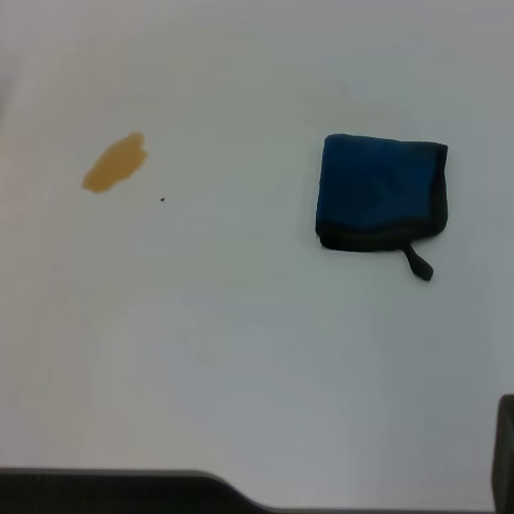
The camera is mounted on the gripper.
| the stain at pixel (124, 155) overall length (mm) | 75 |
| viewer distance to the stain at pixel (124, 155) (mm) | 633 |
